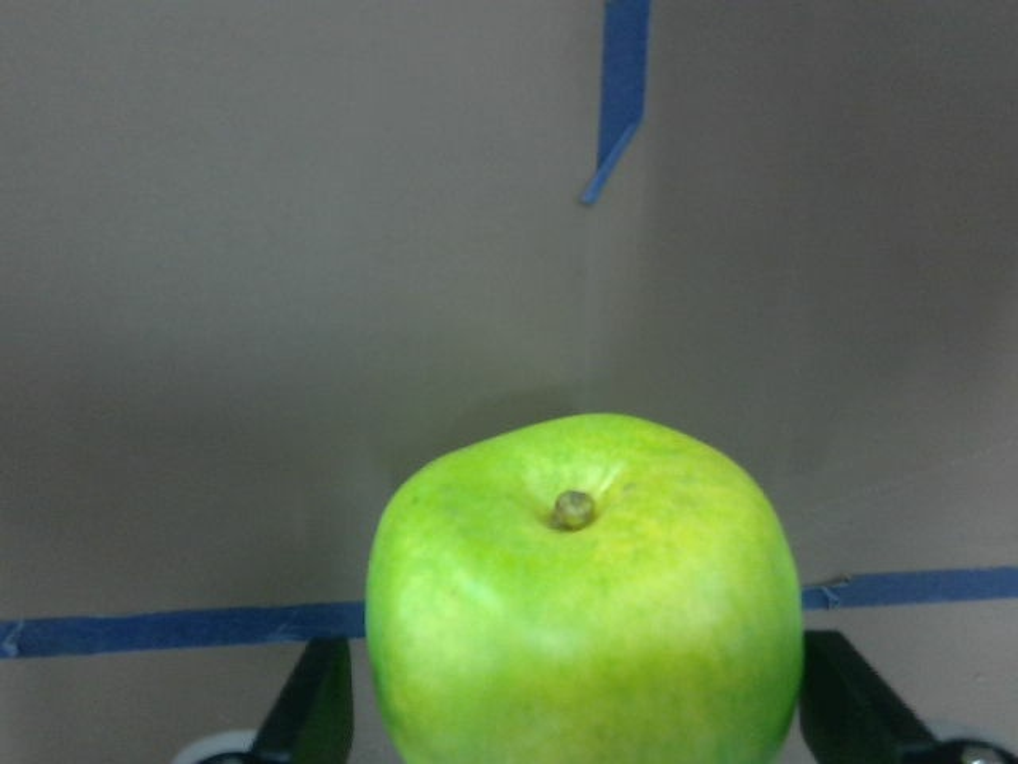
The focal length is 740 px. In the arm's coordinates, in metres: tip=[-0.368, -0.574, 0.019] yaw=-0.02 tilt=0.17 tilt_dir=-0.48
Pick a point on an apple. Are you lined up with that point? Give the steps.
Apple: pixel (584, 584)
Spot straight below the gripper: (554, 610)
Error right in the image ≈ -0.005 m, ignoring height (the point only appears right of the landing spot because of the viewpoint)
Error up in the image ≈ 0.032 m
Image right, in the arm's axes = (cos(yaw), sin(yaw)) = (cos(-0.02), sin(-0.02)) = (1.000, -0.020)
Image up, in the arm's axes = (-sin(yaw), cos(yaw)) = (0.020, 1.000)
Move = error right × image right + error up × image up = -0.005 × (1.000, -0.020) + 0.032 × (0.020, 1.000) = (-0.004, 0.032) m
New position = tip + move = (-0.368, -0.574) + (-0.004, 0.032) = (-0.372, -0.542) m
Distance to move = √((-0.004)² + 0.032²) = 0.032 m
Lined up (within 0.02 m)? 0.032 ≥ 0.02, so no
